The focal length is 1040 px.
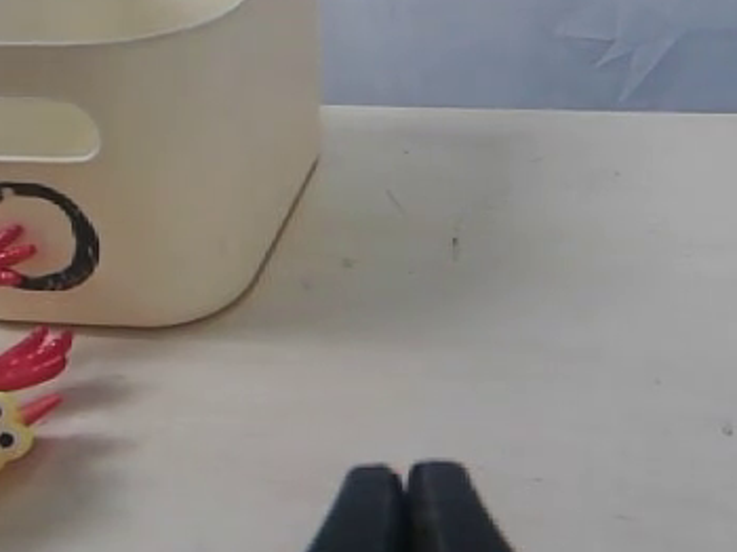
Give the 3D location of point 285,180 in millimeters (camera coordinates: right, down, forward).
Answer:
(-44, -51, 547)

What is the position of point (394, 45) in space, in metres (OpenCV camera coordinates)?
(0.021, -0.180, 0.805)

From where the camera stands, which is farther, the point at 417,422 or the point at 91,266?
the point at 91,266

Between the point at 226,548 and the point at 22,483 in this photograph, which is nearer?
the point at 226,548

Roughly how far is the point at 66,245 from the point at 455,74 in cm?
42.5

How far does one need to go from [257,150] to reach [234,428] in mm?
137

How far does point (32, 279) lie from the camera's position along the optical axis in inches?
18.52

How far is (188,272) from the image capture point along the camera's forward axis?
46.6 centimetres

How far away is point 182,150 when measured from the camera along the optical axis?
432 millimetres

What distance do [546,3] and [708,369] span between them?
40.3cm

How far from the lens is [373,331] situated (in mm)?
473

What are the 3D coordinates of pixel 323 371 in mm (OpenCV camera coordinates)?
(-19, 41, 449)

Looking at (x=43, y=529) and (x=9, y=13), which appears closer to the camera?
(x=43, y=529)

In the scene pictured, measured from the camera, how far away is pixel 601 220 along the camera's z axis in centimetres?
54.6

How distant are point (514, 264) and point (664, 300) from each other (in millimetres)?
76

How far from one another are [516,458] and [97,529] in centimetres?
15.6

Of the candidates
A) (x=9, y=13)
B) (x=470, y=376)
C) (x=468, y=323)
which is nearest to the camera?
(x=470, y=376)

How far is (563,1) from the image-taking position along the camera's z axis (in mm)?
752

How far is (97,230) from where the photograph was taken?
1.472 feet

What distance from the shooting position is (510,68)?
2.590 feet

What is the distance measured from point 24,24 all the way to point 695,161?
0.39 m

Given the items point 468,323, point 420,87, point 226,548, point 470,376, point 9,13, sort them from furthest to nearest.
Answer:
point 420,87 → point 9,13 → point 468,323 → point 470,376 → point 226,548

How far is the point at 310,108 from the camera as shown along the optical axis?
0.59m
